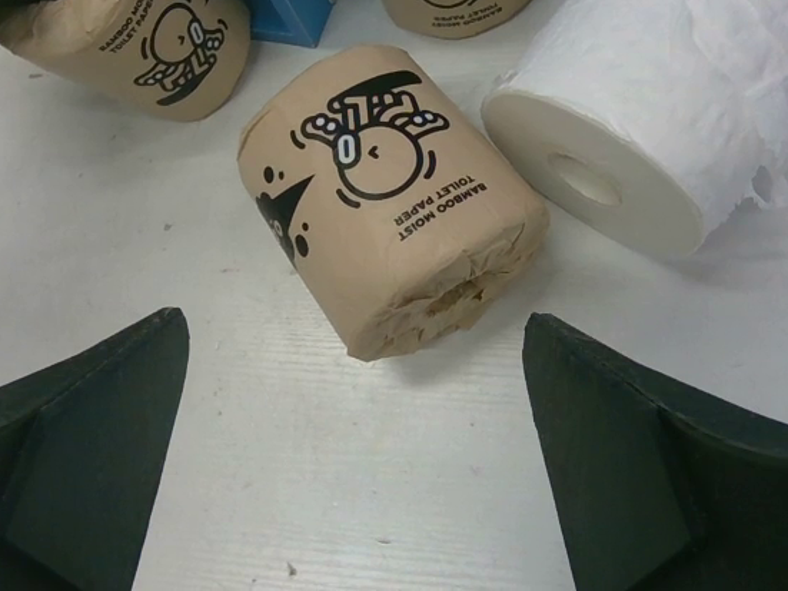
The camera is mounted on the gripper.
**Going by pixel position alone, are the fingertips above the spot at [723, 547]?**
yes

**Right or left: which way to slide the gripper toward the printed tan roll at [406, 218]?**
right

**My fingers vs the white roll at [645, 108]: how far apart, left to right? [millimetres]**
102 right

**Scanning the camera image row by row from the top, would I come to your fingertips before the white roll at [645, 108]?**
no

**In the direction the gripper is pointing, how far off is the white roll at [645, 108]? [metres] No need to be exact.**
0.10

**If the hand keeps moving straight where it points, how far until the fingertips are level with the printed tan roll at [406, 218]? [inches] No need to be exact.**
3

